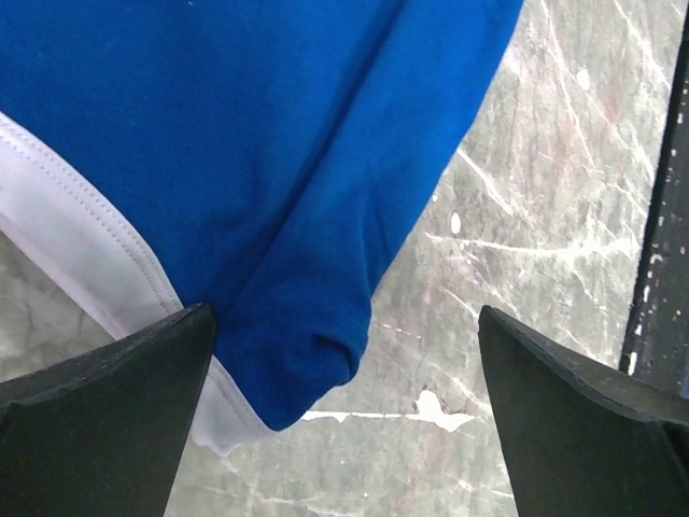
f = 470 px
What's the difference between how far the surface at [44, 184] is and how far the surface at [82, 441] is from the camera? approx. 1.7 inches
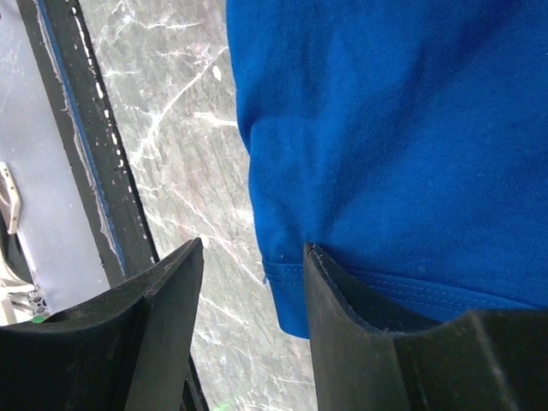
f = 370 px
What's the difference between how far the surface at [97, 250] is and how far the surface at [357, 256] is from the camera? approx. 9.9 inches
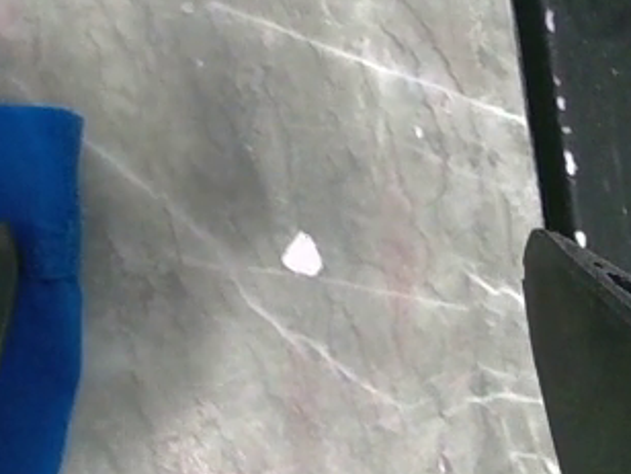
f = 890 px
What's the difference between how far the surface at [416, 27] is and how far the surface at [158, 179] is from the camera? approx. 1.3 inches
